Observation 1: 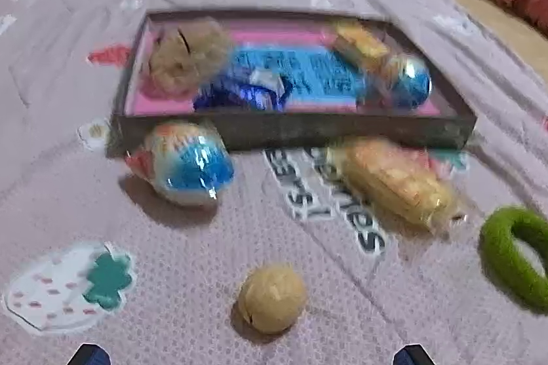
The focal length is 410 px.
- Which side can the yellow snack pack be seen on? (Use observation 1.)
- Right
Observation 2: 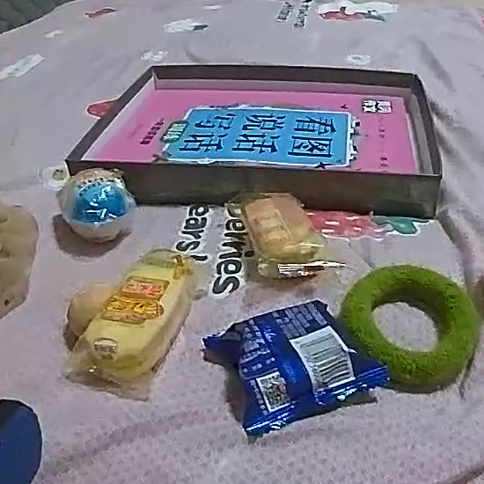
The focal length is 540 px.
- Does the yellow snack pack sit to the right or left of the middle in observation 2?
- Left
